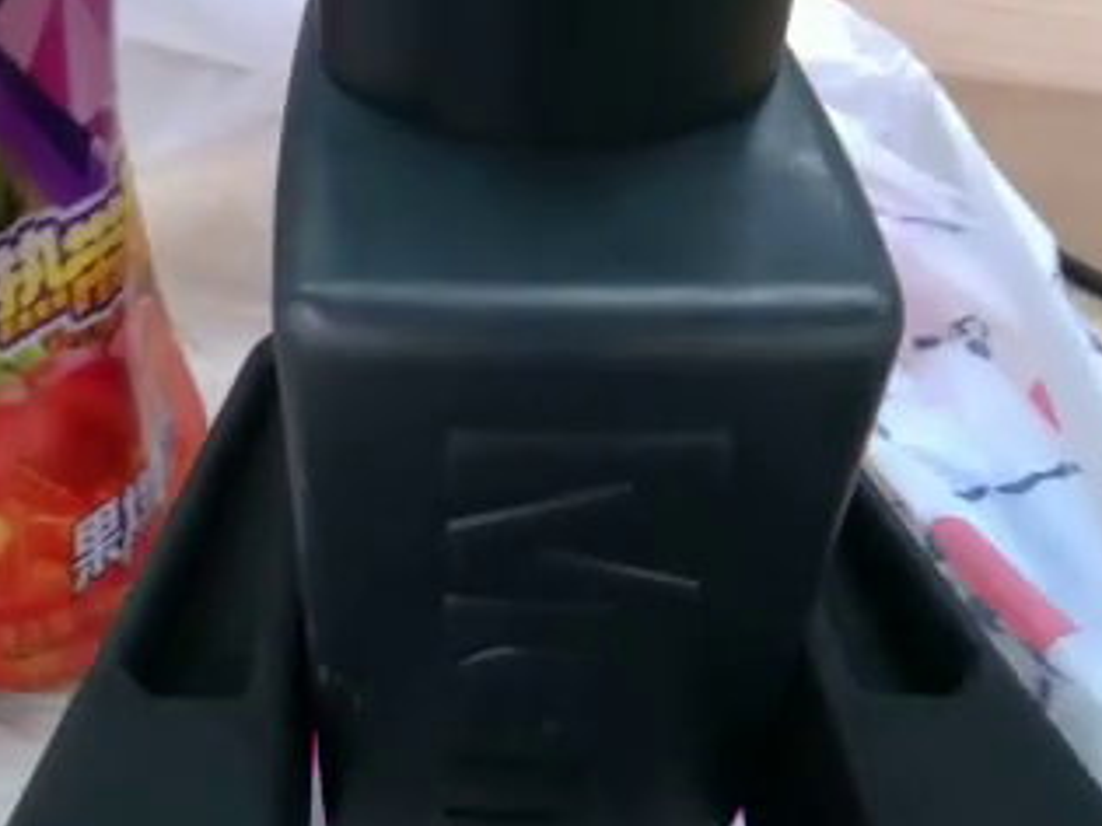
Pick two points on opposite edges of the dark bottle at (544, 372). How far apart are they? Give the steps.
Physical span ≈ 3.3 cm
Edge pixels: (281, 372), (886, 372)
Apparent span = 886 − 281 = 605 px
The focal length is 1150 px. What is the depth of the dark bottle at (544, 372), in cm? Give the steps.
Depth = focal length × physical span / apparent span = 1150 × 3.3 / 605 = 6.3 cm
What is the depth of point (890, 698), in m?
0.080
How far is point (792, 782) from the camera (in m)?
0.083
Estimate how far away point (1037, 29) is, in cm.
38.5
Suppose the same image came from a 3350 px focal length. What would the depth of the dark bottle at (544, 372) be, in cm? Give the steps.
Depth = focal length × physical span / apparent span = 3350 × 3.3 / 605 = 18.3 cm
